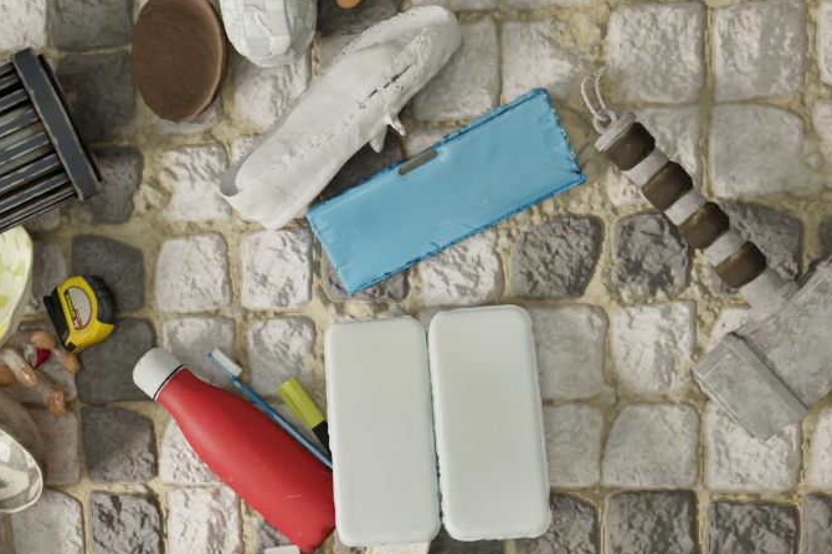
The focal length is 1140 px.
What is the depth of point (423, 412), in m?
0.976
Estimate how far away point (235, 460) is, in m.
1.020
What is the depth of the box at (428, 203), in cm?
99.1
